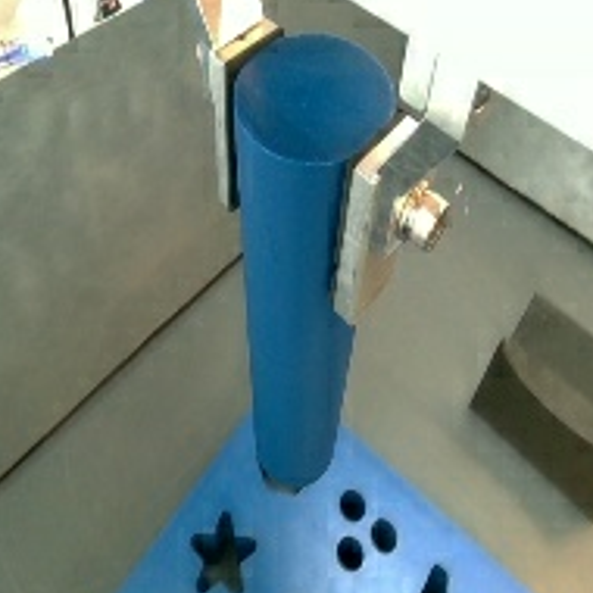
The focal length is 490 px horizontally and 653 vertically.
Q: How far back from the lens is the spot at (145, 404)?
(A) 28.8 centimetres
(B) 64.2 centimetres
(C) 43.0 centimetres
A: C
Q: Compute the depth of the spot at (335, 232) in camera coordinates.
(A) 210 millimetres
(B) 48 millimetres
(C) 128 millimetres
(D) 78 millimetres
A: C
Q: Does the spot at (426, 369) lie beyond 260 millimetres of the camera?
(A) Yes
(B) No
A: A
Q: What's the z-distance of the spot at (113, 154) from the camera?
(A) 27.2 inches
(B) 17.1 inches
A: B
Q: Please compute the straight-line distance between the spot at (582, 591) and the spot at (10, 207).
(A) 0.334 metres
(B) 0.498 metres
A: B
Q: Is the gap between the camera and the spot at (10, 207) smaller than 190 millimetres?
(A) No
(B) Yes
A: A
